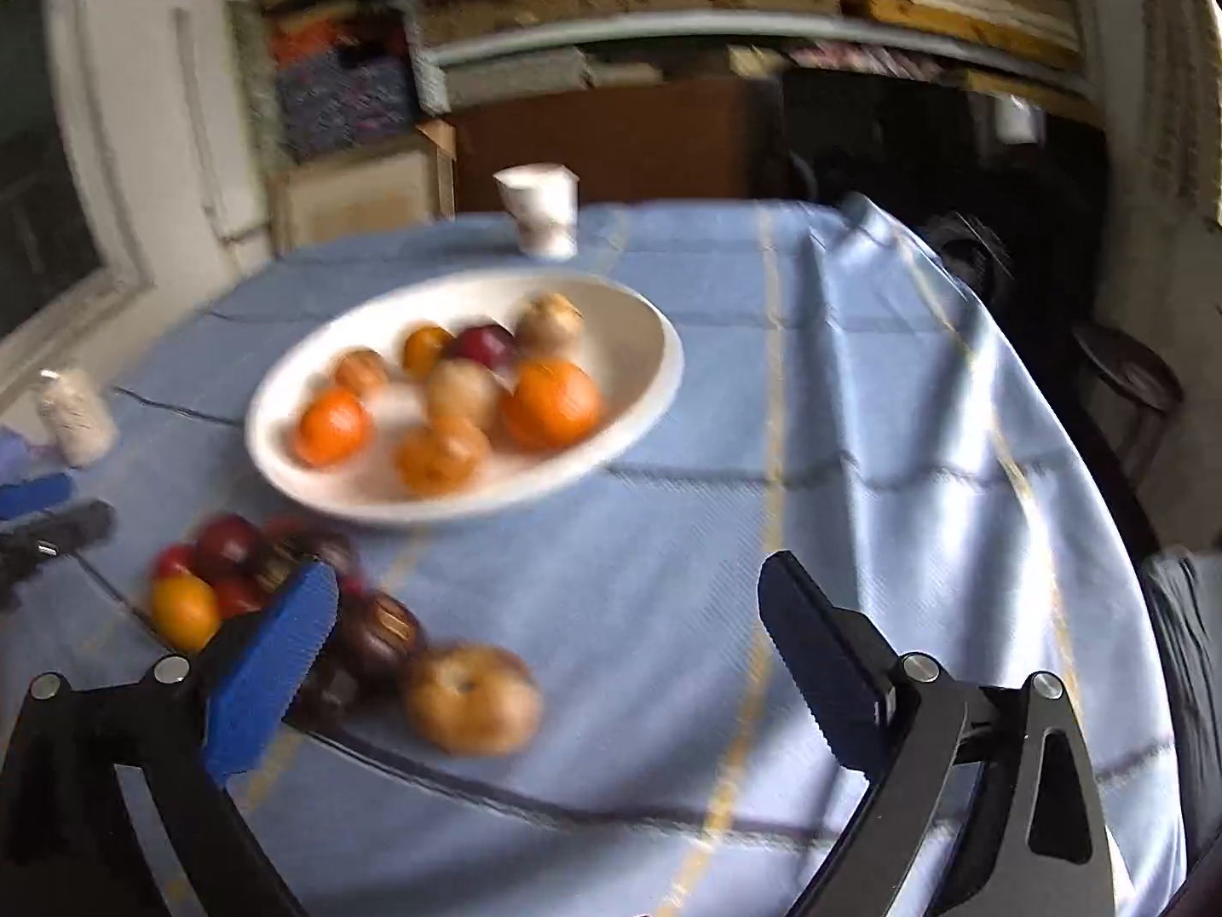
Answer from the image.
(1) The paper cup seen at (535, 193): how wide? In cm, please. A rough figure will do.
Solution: Probably around 7 cm.
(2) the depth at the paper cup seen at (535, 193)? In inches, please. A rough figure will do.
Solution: 19 in, roughly.
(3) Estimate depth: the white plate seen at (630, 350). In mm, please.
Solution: I'd say 316 mm.
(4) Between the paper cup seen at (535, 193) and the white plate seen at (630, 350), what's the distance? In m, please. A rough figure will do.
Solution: Around 0.25 m, point to point.
